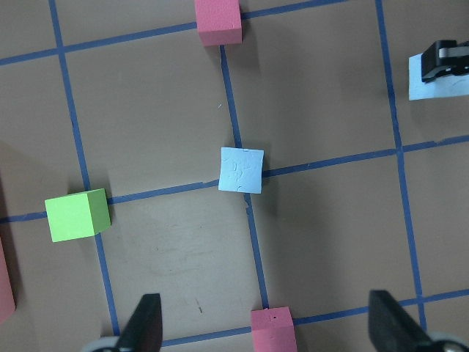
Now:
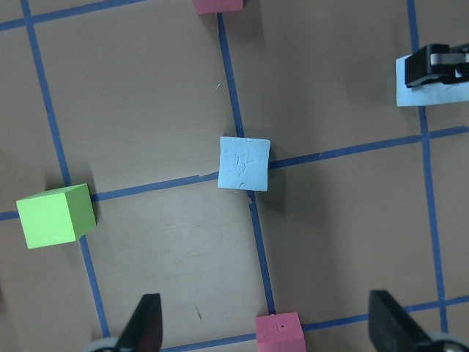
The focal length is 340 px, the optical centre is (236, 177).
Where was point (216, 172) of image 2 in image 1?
[217, 179]
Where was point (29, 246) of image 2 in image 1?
[53, 240]
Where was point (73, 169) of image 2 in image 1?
[93, 175]
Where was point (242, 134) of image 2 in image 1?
[240, 146]
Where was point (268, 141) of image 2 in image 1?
[262, 151]
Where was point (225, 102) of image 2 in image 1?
[225, 119]
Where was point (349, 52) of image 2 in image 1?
[332, 78]
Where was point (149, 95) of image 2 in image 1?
[160, 113]
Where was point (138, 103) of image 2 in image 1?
[151, 119]
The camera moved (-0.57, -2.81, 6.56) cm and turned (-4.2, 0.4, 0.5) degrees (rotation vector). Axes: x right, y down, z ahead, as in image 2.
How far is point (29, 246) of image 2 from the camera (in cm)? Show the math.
Same point in image 1: (53, 240)
Lens distortion: small
With the camera's turn undone = (53, 240) rotated by (4.2, -0.4, -0.5) degrees = (52, 216)
Shift in y = 216 - 246 = -30 px
Pixels from centre = 216 - 177 = 39 px
Depth = (focal length × move down - pixels from centre × move ahead) / shift = (340 × (-2.81) - 39 × 6.56) / (-30) = (-955.4 - 255.84) / (-30) = -1211.24 / (-30) = 40.4 cm
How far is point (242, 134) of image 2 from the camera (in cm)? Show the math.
Same point in image 1: (240, 146)
Lens distortion: small
With the camera's turn undone = (240, 146) rotated by (4.2, -0.4, -0.5) degrees = (237, 121)
Shift in y = 121 - 134 = -13 px
Pixels from centre = 121 - 177 = -56 px
Depth = (focal length × move down - pixels from centre × move ahead) / shift = (340 × (-2.81) - (-56) × 6.56) / (-13) = (-955.4 - (-367.36)) / (-13) = -588.04 / (-13) = 45.2 cm
